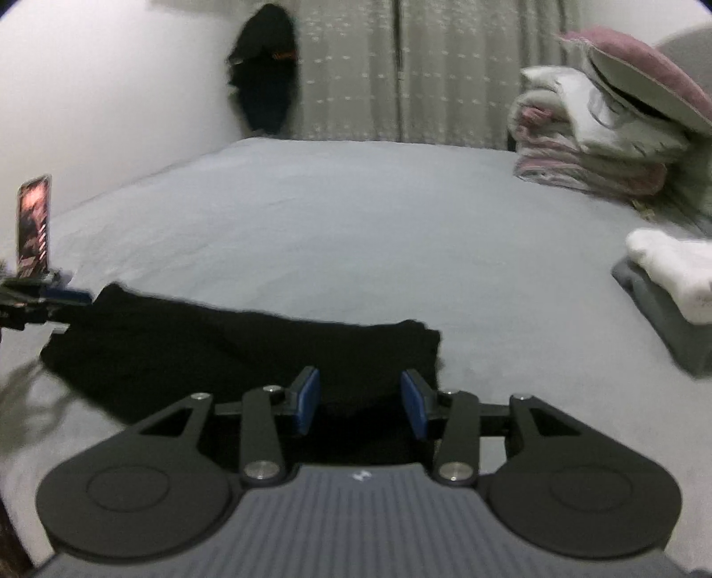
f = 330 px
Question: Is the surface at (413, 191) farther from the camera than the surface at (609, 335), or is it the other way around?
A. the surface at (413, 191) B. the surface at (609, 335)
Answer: A.

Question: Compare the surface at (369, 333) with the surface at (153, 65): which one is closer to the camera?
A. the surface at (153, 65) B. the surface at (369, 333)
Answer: B.

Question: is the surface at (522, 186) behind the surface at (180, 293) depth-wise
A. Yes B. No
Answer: A.

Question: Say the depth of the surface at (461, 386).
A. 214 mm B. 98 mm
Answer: A.

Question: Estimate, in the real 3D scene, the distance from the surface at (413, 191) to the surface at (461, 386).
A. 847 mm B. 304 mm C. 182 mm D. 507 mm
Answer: D.

